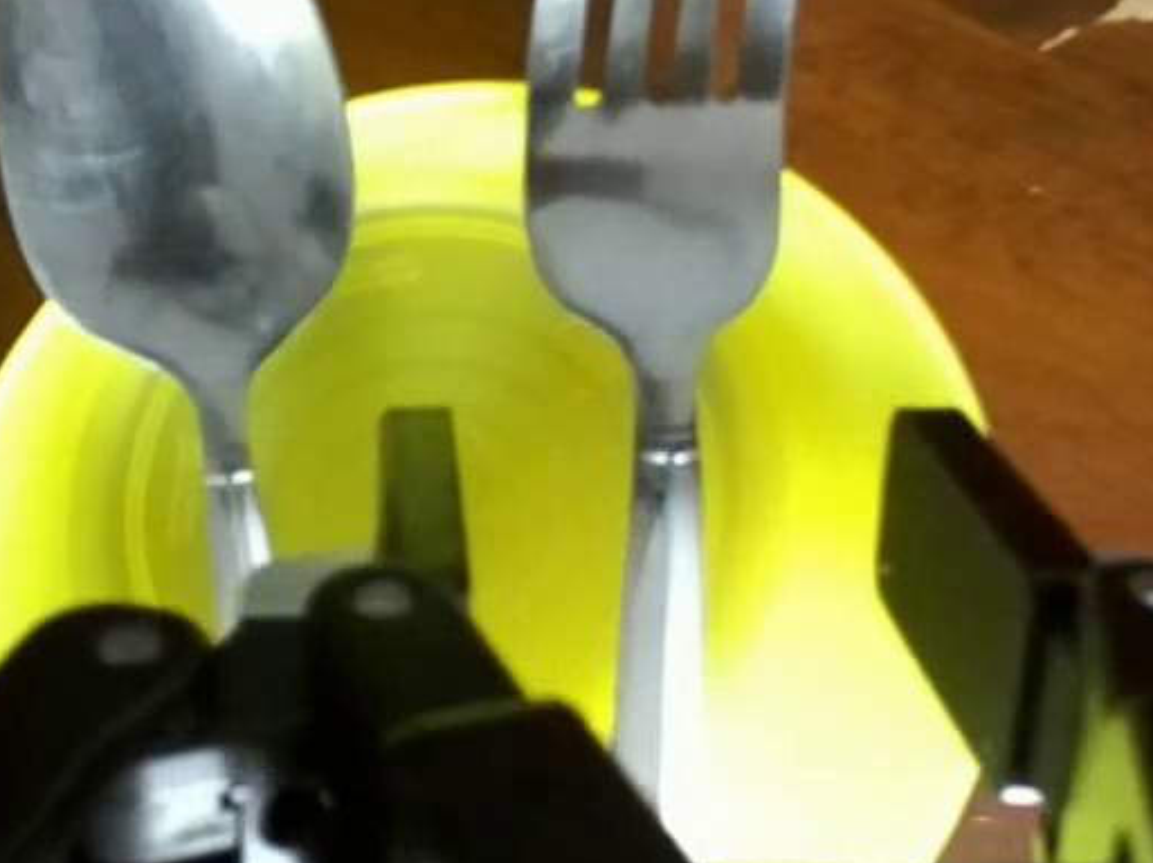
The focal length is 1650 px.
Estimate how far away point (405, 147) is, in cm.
18.8
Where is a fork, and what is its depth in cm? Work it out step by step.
Pixel: (652, 156)
Opposite edges: (530, 235), (771, 261)
Apparent size = sqrt((771 - 530)**2 + (261 - 235)**2) = 242 px
Actual size ~ 2.6 cm
Depth = focal length * actual size / apparent size = 1650 * 2.6 / 242 = 17.7 cm
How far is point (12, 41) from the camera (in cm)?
14.8
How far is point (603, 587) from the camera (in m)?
0.235
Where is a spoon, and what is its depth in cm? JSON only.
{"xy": [162, 73], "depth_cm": 14.8}
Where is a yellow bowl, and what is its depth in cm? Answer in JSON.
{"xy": [73, 522], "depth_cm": 20.6}
